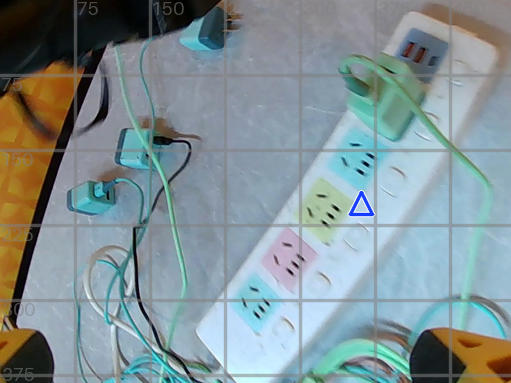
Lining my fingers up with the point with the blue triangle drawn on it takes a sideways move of 9 centimetres to the right.
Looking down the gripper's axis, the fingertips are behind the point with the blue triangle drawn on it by 15 centimetres.
